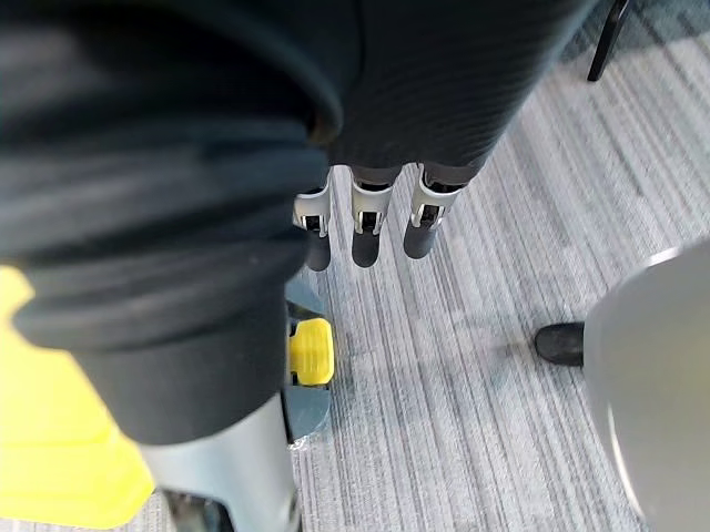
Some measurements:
[INFO] nearer item, the surface at (437, 467) vs the surface at (90, 491): surface at (90, 491)
[INFO] which nearer the pedal @ (312, 350) or the surface at (283, 305): surface at (283, 305)
[INFO] range to the surface at (387, 255) (mm): 643
